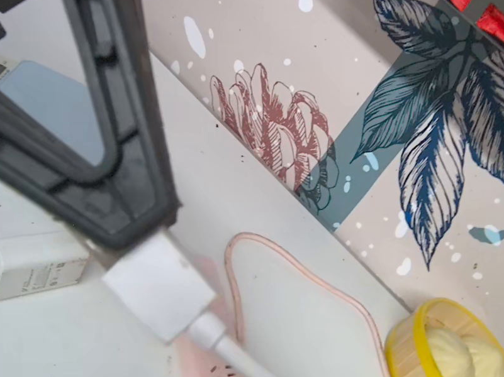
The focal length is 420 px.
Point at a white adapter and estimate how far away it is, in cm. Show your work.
Position in the image: (42, 261)
Opposite edges: (33, 235), (42, 290)
Size in pixels = √((42 - 33)² + (290 - 235)²) = 56 px
Physical size ≈ 4.3 cm
Distance = focal length · physical size / size in pixels = 420 · 4.3 / 56 = 32.2 cm
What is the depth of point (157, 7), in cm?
70.4
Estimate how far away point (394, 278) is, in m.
0.659
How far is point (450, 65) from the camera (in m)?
0.557
